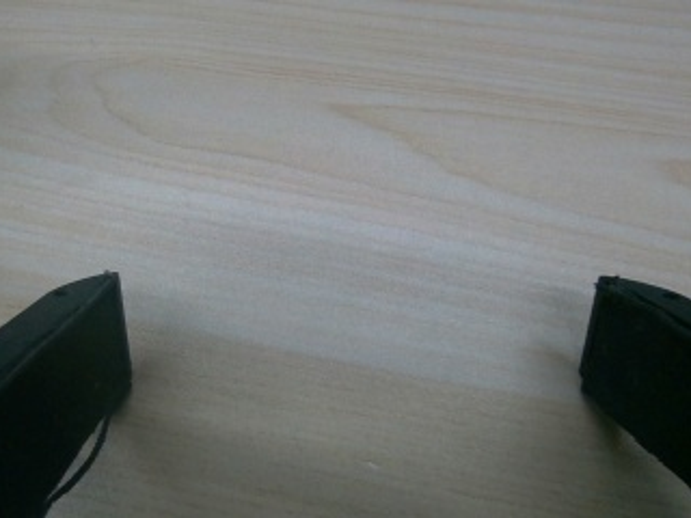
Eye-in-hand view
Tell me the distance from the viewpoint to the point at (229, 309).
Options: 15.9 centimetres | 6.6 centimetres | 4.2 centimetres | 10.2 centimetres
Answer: 10.2 centimetres
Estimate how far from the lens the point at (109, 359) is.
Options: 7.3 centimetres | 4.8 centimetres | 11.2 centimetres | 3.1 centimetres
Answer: 7.3 centimetres
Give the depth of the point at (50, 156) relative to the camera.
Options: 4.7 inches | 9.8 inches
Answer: 4.7 inches
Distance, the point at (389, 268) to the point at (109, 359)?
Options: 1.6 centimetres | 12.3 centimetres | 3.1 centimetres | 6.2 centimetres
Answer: 6.2 centimetres
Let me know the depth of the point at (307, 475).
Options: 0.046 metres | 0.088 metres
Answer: 0.088 metres
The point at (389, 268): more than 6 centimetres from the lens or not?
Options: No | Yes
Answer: Yes
